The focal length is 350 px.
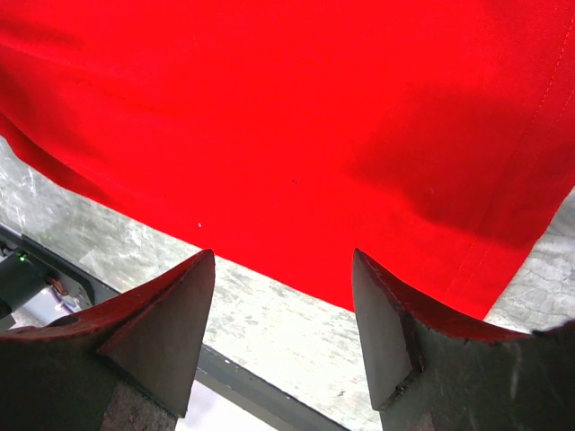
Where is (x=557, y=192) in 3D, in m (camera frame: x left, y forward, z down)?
(-0.100, 0.133, -0.008)

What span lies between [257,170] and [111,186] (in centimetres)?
14.8

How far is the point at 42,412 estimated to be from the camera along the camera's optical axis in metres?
0.054

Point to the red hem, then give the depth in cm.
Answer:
(510, 171), 13.6 cm

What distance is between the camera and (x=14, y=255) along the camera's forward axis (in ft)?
1.549

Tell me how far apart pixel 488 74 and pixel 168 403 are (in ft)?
0.475

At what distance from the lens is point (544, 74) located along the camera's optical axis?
11.3 cm

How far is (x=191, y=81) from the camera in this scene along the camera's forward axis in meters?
0.179

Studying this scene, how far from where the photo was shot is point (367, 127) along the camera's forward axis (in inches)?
6.04

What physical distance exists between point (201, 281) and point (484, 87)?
4.80 inches

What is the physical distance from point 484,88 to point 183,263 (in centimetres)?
12.4

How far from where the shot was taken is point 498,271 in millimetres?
166

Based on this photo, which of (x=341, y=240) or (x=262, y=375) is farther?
(x=262, y=375)

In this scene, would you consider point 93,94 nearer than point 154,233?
Yes

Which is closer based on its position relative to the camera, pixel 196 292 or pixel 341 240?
pixel 196 292

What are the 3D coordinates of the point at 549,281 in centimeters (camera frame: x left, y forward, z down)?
(-11.5, 15.8, 3.1)

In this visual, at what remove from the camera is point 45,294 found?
0.569m

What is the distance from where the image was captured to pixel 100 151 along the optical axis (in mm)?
262
